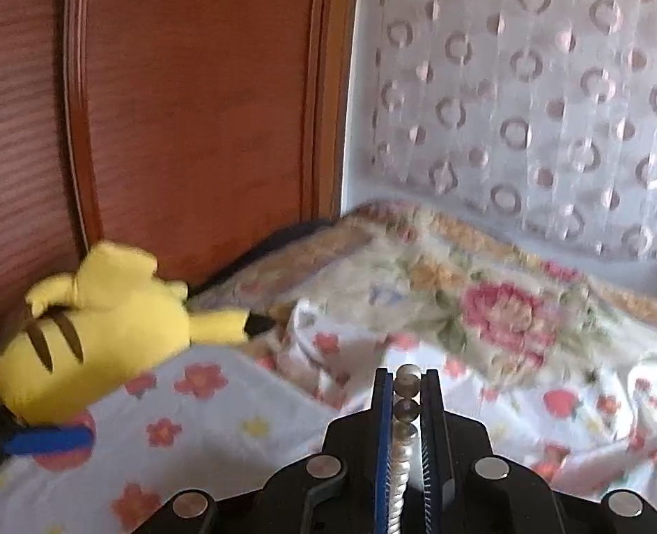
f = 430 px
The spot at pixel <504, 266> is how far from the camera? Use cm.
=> 115.3 centimetres.
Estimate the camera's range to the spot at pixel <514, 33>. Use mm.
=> 1542 millimetres.
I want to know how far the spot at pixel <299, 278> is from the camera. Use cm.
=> 101.6 centimetres.
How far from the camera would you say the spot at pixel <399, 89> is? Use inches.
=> 78.1 inches.
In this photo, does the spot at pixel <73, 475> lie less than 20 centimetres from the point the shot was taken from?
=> No.
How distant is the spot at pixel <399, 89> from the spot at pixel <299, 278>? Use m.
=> 1.385 metres.
